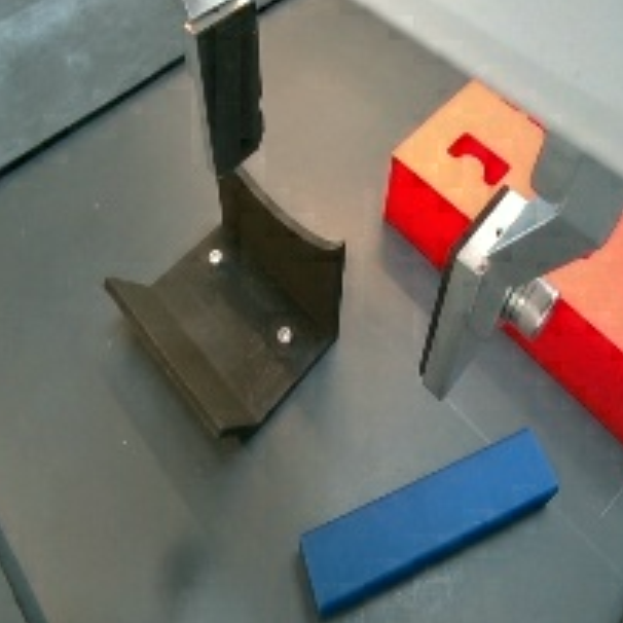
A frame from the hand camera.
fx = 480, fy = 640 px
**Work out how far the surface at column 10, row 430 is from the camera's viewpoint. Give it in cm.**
30.7 cm

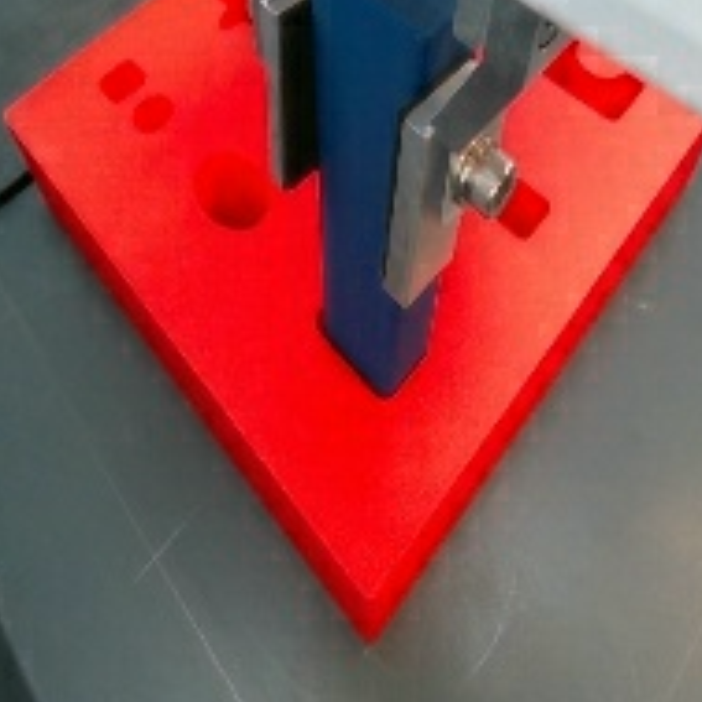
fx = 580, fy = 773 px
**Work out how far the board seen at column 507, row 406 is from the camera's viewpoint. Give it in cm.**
19.0 cm

